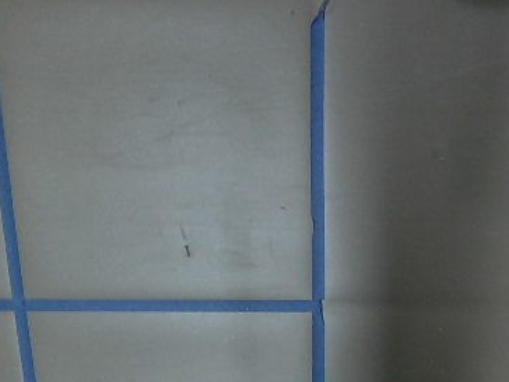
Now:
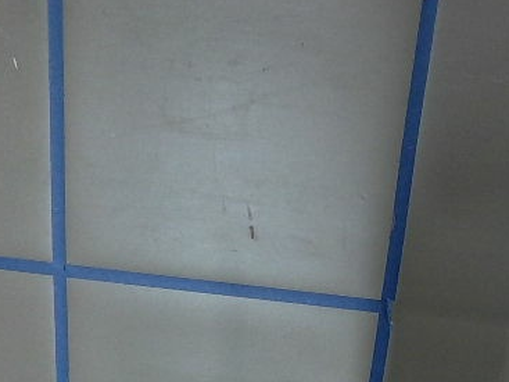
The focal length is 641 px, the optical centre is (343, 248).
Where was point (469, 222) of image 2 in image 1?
[381, 219]
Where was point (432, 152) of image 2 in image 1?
[338, 159]
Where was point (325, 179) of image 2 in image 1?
[246, 195]
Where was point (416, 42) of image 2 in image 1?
[310, 63]
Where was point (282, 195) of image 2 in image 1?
[210, 213]
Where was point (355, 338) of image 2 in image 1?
[294, 337]
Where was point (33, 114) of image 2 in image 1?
out of view
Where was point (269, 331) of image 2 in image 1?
[215, 340]
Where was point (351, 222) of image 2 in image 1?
[275, 231]
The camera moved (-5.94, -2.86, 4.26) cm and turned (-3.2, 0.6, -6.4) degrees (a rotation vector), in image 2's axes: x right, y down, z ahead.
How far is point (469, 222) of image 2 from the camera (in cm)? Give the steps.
Match in image 1: (381, 219)
Lens distortion: small
Without the rotation = (381, 219) rotated by (3.2, -0.6, 6.4) degrees = (379, 187)
Parallax in x = 379 - 469 = -90 px
Pixels from centre = 379 - 343 = 36 px
Depth = (focal length * move right - pixels from centre * move ahead) / parallax = (641 * (-5.94) - 36 * 4.26) / (-90) = (-3807.54 - 153.36) / (-90) = -3960.9 / (-90) = 44.0 cm
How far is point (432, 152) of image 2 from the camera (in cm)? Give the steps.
Match in image 1: (338, 159)
Lens distortion: small
Without the rotation = (338, 159) rotated by (3.2, -0.6, 6.4) degrees = (343, 122)
Parallax in x = 343 - 432 = -89 px
Pixels from centre = 343 - 343 = 0 px
Depth = (focal length * move right - pixels from centre * move ahead) / parallax = (641 * (-5.94) - 0 * 4.26) / (-89) = (-3807.54 - 0) / (-89) = -3807.54 / (-89) = 42.8 cm
